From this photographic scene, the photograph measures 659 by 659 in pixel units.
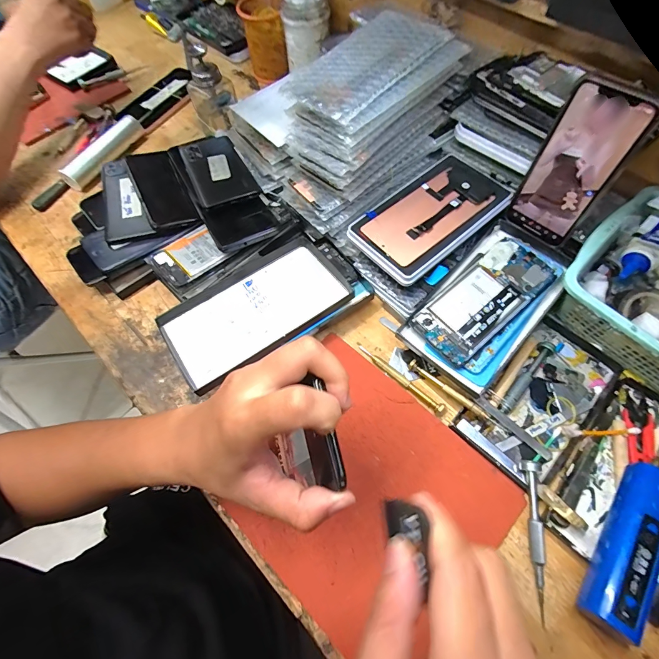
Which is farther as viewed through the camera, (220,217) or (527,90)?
(220,217)

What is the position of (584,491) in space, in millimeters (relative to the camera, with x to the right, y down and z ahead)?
(239, 153, 320)

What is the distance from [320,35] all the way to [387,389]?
1.726 ft

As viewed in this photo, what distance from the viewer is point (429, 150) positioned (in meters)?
0.42

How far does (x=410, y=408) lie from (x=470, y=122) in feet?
1.08

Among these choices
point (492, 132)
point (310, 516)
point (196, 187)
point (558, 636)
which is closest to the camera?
point (310, 516)

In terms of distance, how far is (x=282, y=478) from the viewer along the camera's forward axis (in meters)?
0.22

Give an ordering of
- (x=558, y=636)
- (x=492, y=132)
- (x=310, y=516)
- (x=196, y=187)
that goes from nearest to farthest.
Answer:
1. (x=310, y=516)
2. (x=558, y=636)
3. (x=492, y=132)
4. (x=196, y=187)

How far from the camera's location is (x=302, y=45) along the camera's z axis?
535 millimetres

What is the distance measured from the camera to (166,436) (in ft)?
0.82

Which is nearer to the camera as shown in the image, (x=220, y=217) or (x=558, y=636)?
(x=558, y=636)

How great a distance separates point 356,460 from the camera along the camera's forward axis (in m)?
0.34

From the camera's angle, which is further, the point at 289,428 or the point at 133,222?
the point at 133,222

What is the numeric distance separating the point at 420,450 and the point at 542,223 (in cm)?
28.5

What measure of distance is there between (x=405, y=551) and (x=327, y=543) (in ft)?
0.56

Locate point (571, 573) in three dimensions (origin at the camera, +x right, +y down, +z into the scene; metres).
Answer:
(0.208, 0.210, 0.292)

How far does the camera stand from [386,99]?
33.1 cm

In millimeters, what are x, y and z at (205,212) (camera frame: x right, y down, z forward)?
(-148, -139, 422)

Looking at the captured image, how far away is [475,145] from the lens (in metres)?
0.42

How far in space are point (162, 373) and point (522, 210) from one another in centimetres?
44.7

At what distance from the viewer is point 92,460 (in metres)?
0.28

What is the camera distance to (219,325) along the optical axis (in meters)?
0.38

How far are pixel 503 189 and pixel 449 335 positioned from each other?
7.83 inches
